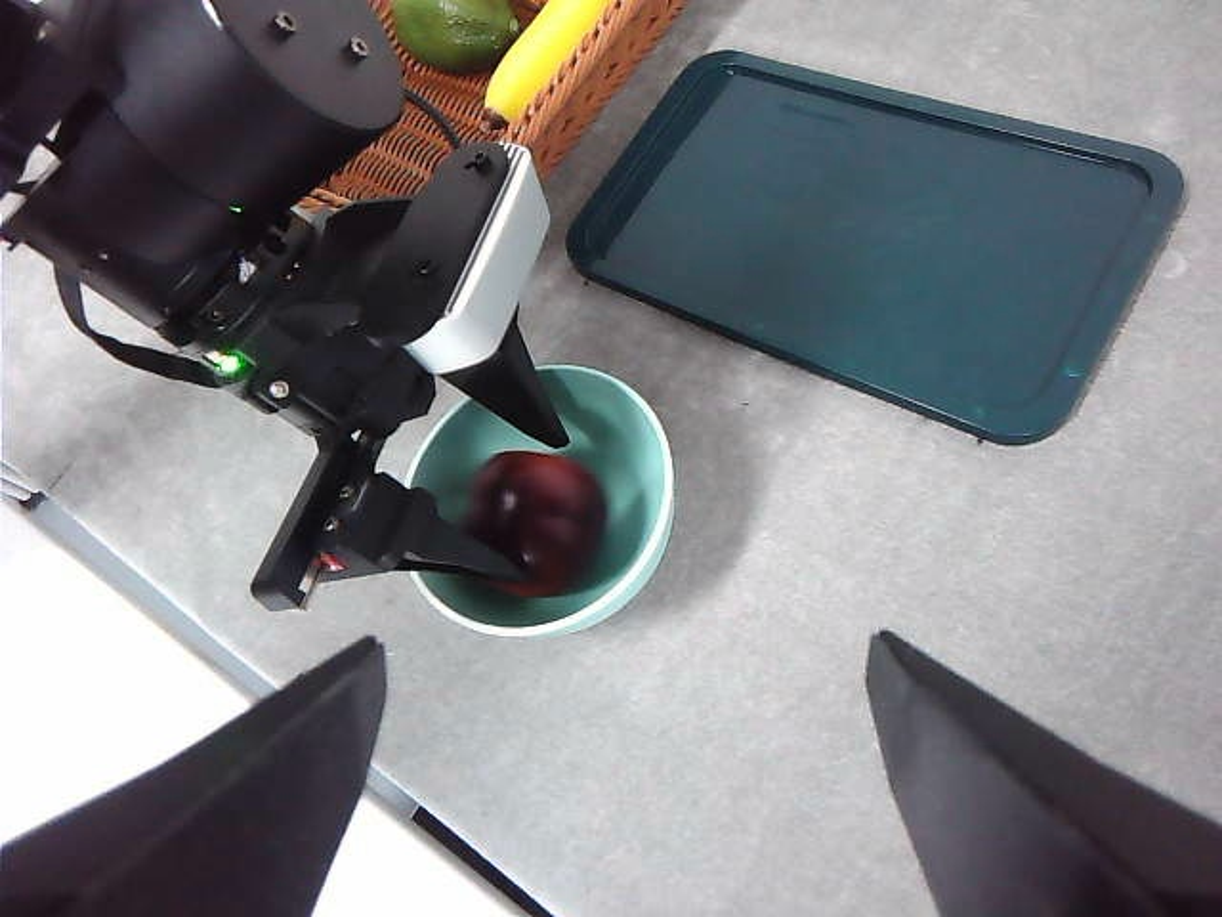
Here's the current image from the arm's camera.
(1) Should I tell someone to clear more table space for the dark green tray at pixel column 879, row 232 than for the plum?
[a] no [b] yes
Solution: b
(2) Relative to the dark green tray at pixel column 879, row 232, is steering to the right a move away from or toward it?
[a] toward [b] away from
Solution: a
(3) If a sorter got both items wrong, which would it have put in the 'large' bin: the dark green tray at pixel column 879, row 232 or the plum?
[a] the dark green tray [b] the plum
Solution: b
